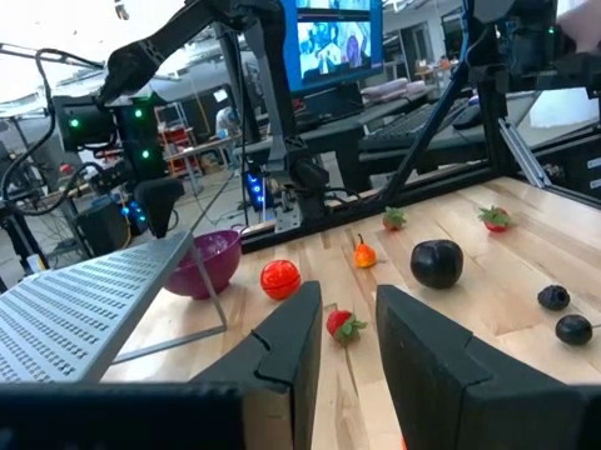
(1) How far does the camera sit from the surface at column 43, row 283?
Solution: 47.1 cm
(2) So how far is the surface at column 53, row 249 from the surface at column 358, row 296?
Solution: 383.6 cm
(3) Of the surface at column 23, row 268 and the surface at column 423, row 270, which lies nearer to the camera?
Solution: The surface at column 423, row 270
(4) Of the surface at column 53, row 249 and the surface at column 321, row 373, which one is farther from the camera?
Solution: The surface at column 53, row 249
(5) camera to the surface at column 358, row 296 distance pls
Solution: 52.2 cm
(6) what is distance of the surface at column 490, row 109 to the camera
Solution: 74.9 cm
